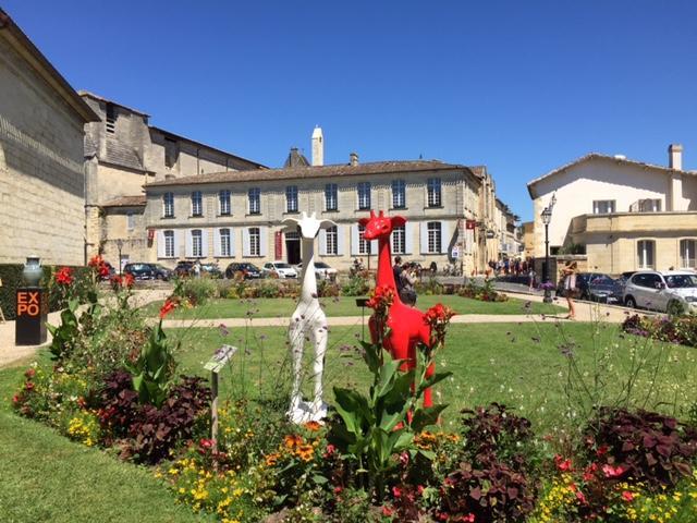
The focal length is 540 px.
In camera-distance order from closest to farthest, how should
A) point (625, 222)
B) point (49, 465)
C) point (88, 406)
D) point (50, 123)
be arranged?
point (49, 465) < point (88, 406) < point (50, 123) < point (625, 222)

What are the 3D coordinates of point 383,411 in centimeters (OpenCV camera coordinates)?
(23, 97, 348)

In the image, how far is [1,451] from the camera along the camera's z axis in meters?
4.39

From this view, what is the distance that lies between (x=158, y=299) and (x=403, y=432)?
16.5m

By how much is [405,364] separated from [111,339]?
3.27 metres

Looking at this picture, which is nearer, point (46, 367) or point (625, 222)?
point (46, 367)

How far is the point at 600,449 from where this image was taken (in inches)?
137

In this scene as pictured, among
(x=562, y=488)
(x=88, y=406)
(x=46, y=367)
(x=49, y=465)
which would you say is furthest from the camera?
(x=46, y=367)

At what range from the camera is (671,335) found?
369 inches

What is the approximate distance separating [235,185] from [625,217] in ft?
88.4

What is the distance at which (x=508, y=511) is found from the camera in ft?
10.0

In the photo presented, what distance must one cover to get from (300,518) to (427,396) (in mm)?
1485

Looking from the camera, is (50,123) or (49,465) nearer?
(49,465)

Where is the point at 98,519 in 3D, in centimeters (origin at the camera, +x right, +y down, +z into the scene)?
(-157, 162, 338)

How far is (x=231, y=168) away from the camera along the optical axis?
197 feet

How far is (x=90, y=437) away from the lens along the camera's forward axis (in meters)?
4.69

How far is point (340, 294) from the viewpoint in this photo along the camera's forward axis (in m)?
21.7

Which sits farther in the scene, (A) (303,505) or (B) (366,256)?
(B) (366,256)

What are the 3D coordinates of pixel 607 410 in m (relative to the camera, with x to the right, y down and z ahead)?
(1.83, 1.05, 3.81)

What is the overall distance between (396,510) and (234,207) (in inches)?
1573

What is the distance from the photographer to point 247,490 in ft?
11.5

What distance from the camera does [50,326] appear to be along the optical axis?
6.59 meters

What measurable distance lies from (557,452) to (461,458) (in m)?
0.74
